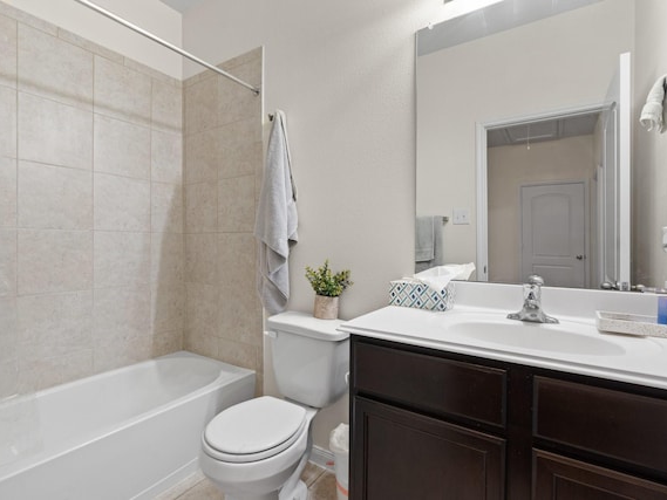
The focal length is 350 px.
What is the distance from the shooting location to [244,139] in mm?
2062

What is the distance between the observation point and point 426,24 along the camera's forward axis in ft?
4.86

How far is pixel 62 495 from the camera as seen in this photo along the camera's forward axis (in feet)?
4.06

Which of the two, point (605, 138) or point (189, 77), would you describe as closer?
point (605, 138)

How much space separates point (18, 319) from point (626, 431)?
229 centimetres

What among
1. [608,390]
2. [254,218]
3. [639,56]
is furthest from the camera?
[254,218]

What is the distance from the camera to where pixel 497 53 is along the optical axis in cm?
137

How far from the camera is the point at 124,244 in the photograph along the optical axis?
81.5 inches

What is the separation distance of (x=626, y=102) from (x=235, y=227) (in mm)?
1826

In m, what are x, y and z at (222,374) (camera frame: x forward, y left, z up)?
(2.03, 0.65, -0.73)

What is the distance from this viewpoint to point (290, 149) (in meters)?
1.86

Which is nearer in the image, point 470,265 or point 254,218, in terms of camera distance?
point 470,265

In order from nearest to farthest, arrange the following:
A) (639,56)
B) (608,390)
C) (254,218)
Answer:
(608,390)
(639,56)
(254,218)

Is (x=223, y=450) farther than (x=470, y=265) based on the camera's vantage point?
No

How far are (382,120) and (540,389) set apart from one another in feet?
3.94

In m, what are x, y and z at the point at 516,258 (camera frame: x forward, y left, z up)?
(1.36, -0.68, -0.03)

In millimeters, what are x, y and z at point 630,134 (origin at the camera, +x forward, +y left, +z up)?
(1187, -951, 373)

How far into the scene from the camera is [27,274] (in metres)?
1.66

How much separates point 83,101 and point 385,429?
2.18m

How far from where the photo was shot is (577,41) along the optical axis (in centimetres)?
124

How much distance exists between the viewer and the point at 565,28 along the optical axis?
4.13ft

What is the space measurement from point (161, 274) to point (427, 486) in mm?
1965

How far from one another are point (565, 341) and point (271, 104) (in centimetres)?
172
